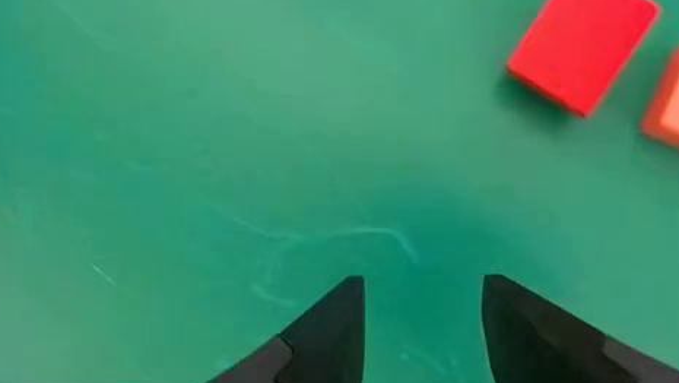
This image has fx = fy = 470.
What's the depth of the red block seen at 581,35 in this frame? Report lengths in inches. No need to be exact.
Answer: 5 in
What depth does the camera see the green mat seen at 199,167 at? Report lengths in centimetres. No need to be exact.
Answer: 18 cm
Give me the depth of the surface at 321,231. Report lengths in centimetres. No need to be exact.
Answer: 17 cm
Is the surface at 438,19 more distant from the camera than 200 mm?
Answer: no
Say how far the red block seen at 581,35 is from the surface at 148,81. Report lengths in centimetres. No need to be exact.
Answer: 15 cm
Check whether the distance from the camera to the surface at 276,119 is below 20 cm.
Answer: yes
